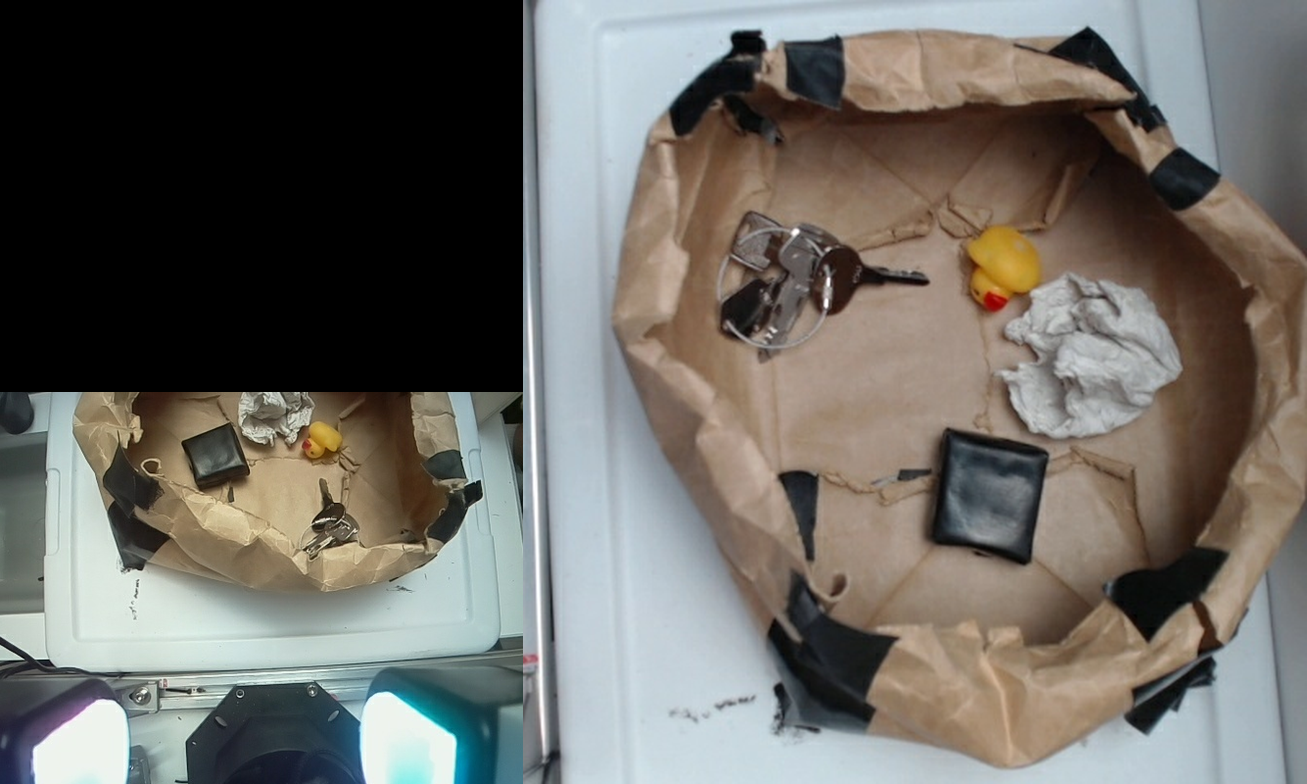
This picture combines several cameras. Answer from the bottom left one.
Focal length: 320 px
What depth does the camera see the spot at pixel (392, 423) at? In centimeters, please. About 28.5 cm.
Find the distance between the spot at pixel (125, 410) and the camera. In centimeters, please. About 19.9 cm.
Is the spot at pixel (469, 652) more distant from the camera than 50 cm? No.
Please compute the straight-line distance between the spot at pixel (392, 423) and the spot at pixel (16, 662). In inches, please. About 16.4 in.
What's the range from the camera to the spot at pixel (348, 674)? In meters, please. About 0.294 m.
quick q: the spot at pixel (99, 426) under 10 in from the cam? Yes.
